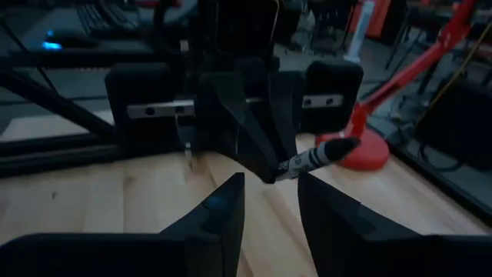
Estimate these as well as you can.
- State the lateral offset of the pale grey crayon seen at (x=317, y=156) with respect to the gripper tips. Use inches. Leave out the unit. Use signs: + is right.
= +0.6
